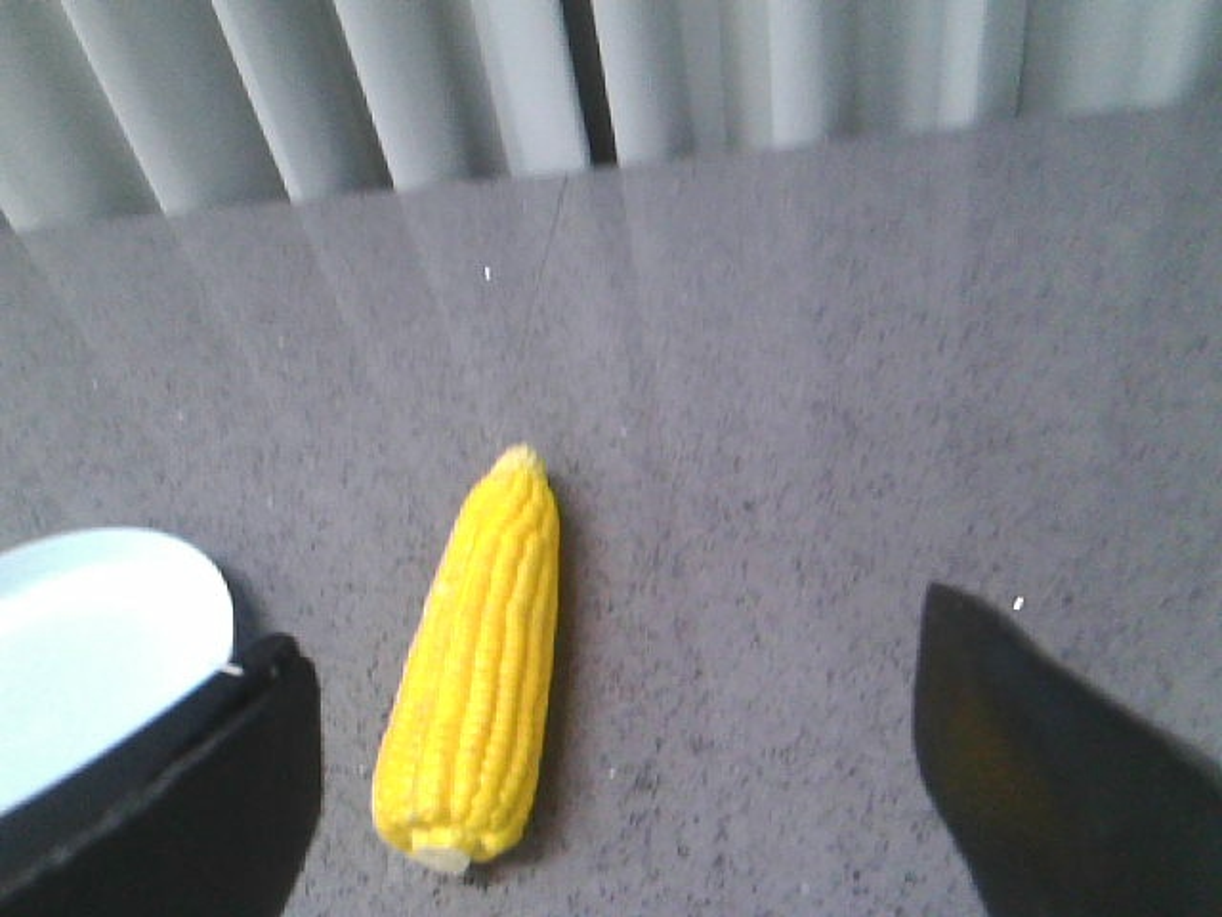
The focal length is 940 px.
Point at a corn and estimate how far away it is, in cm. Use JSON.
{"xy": [455, 774], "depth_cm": 28.4}
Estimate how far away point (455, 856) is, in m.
0.28
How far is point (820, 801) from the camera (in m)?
0.30
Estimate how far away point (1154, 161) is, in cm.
56.7
